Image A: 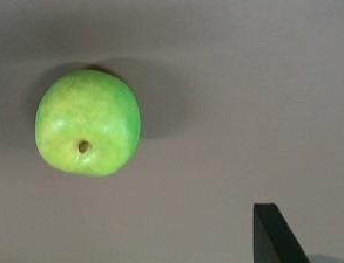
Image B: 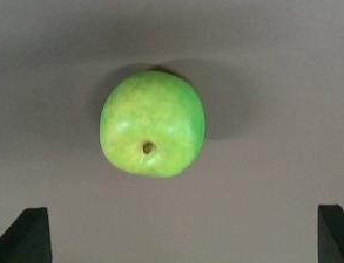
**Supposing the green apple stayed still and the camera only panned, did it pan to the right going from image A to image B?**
No.

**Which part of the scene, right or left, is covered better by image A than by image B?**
Right.

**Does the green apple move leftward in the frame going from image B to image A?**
Yes.

